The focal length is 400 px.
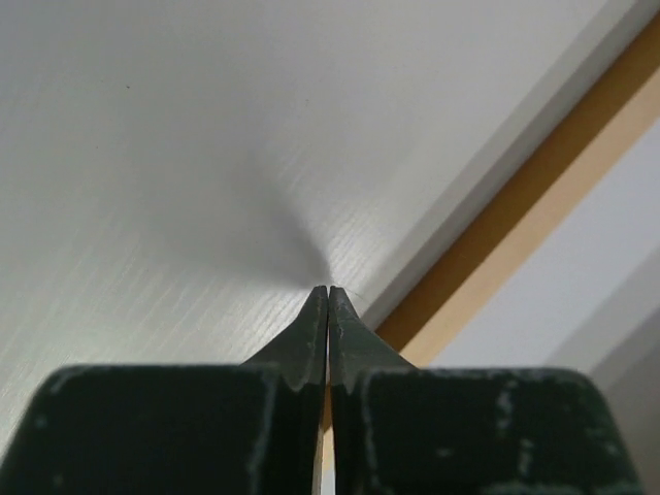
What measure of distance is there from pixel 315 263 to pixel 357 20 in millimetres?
81

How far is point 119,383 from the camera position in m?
0.03

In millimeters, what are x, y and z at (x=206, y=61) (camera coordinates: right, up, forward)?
(-36, 53, 114)

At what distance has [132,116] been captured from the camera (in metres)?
0.11

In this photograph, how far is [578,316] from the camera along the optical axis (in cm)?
18.2

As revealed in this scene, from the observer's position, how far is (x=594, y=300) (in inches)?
7.11

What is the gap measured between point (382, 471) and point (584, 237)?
0.17 meters

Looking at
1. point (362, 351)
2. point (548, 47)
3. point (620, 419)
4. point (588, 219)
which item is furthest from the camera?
point (620, 419)

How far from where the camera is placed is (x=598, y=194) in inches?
6.26

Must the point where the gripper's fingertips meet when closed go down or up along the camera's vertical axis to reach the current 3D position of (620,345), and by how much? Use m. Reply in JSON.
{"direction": "down", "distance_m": 0.030}

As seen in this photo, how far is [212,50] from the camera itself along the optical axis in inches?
4.45

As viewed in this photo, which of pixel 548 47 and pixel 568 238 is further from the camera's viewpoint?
pixel 568 238

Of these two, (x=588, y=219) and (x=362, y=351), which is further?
(x=588, y=219)

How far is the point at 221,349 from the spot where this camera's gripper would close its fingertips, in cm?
4.5

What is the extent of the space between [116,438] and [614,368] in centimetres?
23.6

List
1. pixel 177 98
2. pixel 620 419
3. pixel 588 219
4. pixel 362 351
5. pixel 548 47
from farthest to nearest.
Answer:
1. pixel 620 419
2. pixel 588 219
3. pixel 548 47
4. pixel 177 98
5. pixel 362 351

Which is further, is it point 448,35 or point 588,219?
point 588,219

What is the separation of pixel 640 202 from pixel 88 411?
0.666ft

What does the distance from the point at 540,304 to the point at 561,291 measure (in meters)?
0.01

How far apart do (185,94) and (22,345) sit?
99 millimetres

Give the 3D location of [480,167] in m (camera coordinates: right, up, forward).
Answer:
(0.056, 0.031, 0.151)

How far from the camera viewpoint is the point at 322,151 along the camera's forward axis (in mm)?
133

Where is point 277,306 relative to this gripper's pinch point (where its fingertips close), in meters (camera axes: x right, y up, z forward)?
(-0.018, -0.004, 0.001)

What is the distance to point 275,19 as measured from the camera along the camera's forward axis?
0.374 feet

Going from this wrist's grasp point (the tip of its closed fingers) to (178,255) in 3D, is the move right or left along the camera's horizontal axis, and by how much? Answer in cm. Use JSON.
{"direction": "left", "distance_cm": 4.9}

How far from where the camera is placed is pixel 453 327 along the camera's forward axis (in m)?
0.15

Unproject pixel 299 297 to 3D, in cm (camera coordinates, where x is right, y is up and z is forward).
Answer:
(-1.2, -1.8, 15.1)
